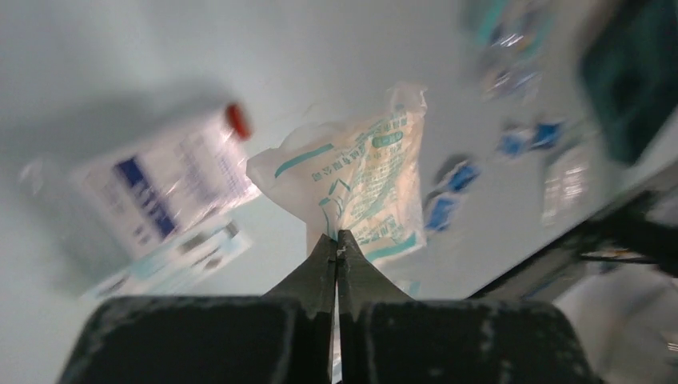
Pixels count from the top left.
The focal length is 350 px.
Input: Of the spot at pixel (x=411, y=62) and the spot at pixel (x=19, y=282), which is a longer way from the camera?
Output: I'd go with the spot at pixel (x=411, y=62).
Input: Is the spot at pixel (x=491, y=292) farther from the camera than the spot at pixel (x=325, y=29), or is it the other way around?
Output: The spot at pixel (x=491, y=292) is further away.
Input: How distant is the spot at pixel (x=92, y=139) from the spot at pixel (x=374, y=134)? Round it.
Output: Close to 0.18 m.
